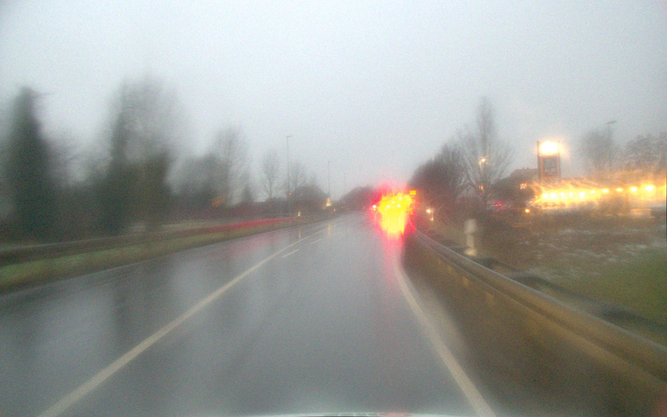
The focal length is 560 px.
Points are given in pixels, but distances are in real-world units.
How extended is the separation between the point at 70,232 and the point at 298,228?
80.7 feet

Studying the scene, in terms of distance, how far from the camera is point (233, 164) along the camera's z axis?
41.2m

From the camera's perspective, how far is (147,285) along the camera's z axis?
2610cm

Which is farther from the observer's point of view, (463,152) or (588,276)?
(463,152)

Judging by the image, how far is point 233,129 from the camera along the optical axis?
41153 millimetres

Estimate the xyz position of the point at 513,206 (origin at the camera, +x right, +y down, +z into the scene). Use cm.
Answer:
(255, 2, 821)

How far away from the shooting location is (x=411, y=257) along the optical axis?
54.2 feet

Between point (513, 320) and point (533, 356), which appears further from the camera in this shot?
point (513, 320)

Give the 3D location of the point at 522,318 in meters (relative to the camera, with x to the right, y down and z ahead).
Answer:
(2.62, 1.54, 8.00)

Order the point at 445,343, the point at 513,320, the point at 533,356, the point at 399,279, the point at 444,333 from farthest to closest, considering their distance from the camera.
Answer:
the point at 399,279 → the point at 513,320 → the point at 444,333 → the point at 445,343 → the point at 533,356

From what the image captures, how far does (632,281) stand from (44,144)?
55322mm

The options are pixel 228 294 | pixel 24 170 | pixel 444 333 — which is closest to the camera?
pixel 444 333

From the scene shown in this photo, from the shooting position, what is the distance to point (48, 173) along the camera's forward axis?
54564mm

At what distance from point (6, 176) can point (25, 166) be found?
1811 mm

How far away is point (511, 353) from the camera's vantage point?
6241mm

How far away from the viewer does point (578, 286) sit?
1331 cm

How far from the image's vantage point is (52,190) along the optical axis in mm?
54730

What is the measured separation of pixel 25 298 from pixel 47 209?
49.5 m

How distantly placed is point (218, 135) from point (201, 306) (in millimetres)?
34596

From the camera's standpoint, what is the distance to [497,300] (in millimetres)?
8960

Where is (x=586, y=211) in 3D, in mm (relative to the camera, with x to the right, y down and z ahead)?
(24179, 558, 54848)

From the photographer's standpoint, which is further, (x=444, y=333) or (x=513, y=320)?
(x=513, y=320)

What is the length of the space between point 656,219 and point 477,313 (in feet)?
133
